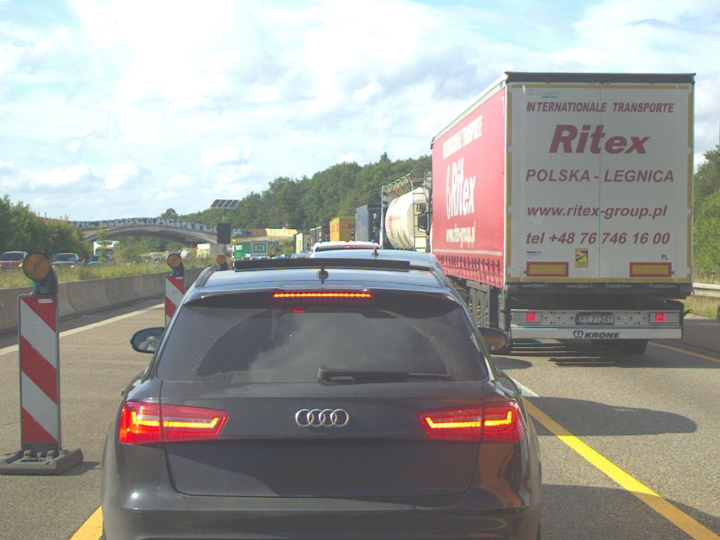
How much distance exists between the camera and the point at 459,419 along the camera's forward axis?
647 cm

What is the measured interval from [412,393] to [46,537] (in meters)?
3.26

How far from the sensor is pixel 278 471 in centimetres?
647

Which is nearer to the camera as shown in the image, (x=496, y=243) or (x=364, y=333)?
(x=364, y=333)

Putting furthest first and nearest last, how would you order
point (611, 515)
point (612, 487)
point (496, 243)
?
1. point (496, 243)
2. point (612, 487)
3. point (611, 515)

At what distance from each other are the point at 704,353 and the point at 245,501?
2046 cm

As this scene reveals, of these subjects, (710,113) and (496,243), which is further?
(496,243)

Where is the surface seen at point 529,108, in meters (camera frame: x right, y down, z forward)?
(2.23, -2.12, 22.34)

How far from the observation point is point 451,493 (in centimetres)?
643

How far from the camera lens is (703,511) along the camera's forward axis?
1017 cm

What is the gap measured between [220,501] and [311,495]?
36 centimetres

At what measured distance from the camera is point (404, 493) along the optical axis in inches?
251

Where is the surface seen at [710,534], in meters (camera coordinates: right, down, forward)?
(1.92, 1.44, 9.30)

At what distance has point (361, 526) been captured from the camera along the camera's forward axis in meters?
6.36

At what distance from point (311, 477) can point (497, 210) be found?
65.1 feet

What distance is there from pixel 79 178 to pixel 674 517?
15.6 ft

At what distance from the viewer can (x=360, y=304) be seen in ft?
22.9

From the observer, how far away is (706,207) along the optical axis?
22.7m

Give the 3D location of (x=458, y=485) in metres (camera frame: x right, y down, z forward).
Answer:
(0.37, 0.81, 6.41)

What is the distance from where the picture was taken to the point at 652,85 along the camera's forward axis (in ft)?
74.2

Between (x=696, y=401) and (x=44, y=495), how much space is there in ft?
29.7

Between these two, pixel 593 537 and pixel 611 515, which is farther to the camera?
pixel 611 515

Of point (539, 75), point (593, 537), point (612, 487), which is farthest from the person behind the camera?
point (539, 75)
